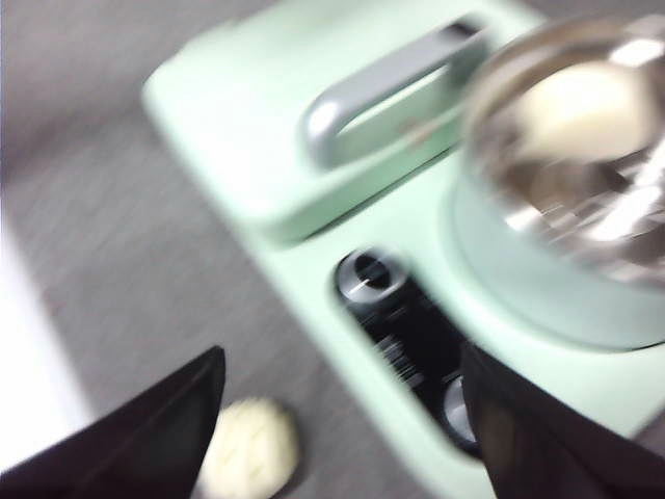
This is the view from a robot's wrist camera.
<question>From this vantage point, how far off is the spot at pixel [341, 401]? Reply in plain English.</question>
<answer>Relative to the camera, the spot at pixel [341, 401] sits at a depth of 296 millimetres.</answer>
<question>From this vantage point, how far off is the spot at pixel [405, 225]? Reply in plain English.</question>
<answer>Relative to the camera, the spot at pixel [405, 225] sits at a depth of 291 millimetres.</answer>
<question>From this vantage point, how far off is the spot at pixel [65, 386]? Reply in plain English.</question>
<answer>Relative to the camera, the spot at pixel [65, 386] sits at a depth of 311 millimetres.</answer>
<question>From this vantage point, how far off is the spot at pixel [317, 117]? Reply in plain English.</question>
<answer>Relative to the camera, the spot at pixel [317, 117] sits at a depth of 250 millimetres.</answer>
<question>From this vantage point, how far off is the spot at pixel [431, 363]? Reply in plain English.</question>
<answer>Relative to the camera, the spot at pixel [431, 363] sits at a depth of 247 millimetres.</answer>
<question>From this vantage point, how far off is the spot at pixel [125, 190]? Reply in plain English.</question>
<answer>Relative to the camera, the spot at pixel [125, 190] sits at a depth of 385 millimetres.</answer>
